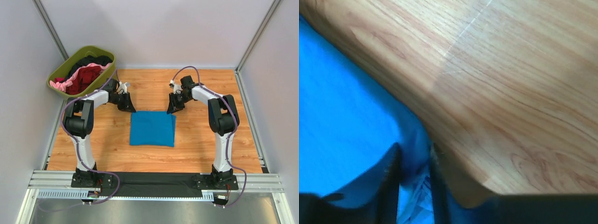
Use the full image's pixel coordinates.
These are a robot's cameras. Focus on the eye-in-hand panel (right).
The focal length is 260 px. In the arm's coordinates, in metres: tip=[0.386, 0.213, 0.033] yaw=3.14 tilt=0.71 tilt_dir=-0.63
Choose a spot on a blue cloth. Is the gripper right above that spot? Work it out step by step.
Blue cloth: pixel (300, 90)
Where the gripper would land: (415, 150)
Error right in the picture ≈ -0.097 m
Error up in the picture ≈ 0.018 m
Picture right, in the arm's axes = (cos(yaw), sin(yaw)) = (cos(3.14), sin(3.14)) = (-1.000, 0.002)
Picture up, in the arm's axes = (-sin(yaw), cos(yaw)) = (-0.002, -1.000)
Move = error right × picture right + error up × picture up = -0.097 × (-1.000, 0.002) + 0.018 × (-0.002, -1.000) = (0.097, -0.018) m
New position = tip + move = (0.386, 0.213) + (0.097, -0.018) = (0.483, 0.195) m
Length of the move = √(0.097² + (-0.018)²) = 0.099 m
Lined up (within 0.02 m)? 0.099 ≥ 0.02, so no
